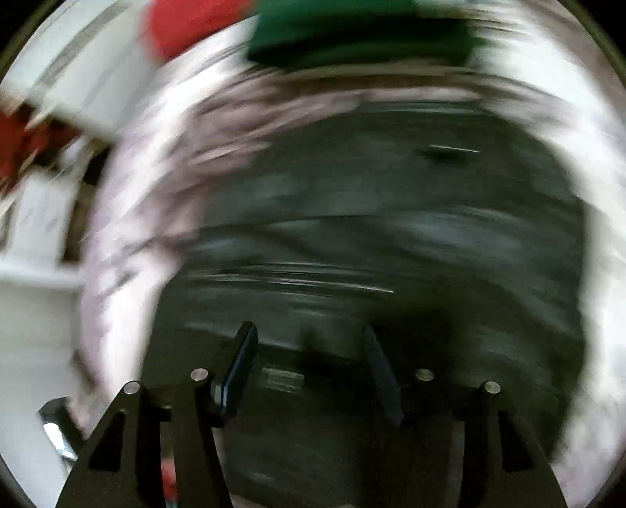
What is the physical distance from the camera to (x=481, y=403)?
5.5 centimetres

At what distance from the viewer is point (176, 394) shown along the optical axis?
61 millimetres

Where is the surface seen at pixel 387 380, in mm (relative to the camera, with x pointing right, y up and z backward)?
(26, -39, -76)

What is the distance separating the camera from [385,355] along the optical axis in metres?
0.08

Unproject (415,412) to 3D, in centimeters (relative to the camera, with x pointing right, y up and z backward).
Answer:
(3.0, -4.2, -5.7)

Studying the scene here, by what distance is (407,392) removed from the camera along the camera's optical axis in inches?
2.57

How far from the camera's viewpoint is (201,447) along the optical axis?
4.3cm

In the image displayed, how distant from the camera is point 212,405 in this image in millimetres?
63

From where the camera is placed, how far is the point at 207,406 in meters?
0.06

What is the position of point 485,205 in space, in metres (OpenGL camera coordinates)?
(0.111, 0.041, -0.122)

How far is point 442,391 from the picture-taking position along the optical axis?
0.06 meters

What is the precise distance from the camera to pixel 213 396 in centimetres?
6.7
